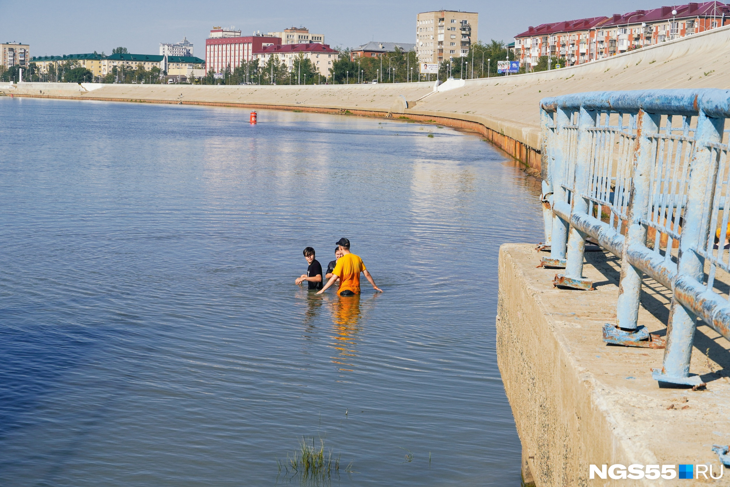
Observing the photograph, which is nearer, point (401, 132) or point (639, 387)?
point (639, 387)

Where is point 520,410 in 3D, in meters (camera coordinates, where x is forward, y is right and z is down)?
(5.43, 1.11, 1.19)

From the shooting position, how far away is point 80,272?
1341 centimetres

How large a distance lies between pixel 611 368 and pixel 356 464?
325 cm

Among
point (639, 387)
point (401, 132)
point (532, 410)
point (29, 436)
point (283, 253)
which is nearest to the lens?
point (639, 387)

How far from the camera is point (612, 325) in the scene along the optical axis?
4387 mm

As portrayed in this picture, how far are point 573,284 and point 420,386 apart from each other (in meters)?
3.15

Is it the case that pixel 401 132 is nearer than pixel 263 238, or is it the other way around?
pixel 263 238

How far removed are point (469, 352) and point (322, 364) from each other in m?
1.84

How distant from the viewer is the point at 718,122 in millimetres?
3312

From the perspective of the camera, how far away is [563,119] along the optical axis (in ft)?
19.9

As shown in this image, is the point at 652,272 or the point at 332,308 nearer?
the point at 652,272

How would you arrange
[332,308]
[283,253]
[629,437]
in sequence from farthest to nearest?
[283,253], [332,308], [629,437]

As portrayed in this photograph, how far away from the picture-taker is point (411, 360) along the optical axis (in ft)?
29.8

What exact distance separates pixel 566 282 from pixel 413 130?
66736mm

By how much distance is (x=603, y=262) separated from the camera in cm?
680

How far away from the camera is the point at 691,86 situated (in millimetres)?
36531

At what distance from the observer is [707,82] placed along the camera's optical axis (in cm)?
3591

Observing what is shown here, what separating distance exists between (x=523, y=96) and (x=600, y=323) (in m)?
70.3

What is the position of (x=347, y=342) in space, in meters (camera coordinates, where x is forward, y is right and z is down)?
(9.88, -0.22, 1.28)

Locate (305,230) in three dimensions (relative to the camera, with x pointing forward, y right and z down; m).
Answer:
(18.30, -1.42, -0.31)

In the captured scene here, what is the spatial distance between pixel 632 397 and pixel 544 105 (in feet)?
12.2

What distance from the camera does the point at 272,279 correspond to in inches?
523
